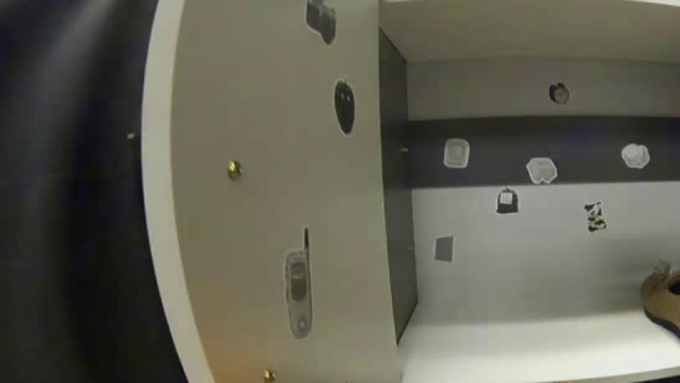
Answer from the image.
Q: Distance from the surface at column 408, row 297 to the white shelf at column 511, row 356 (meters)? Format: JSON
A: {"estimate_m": 0.180}
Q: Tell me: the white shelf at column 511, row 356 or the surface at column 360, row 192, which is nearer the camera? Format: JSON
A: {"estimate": "surface at column 360, row 192"}
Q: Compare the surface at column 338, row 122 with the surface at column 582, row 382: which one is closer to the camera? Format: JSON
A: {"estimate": "surface at column 338, row 122"}
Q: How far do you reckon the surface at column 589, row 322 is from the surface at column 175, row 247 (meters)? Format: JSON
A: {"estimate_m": 0.502}
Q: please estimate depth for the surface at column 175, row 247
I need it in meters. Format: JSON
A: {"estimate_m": 0.118}
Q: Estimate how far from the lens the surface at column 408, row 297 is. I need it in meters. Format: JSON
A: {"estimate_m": 0.526}
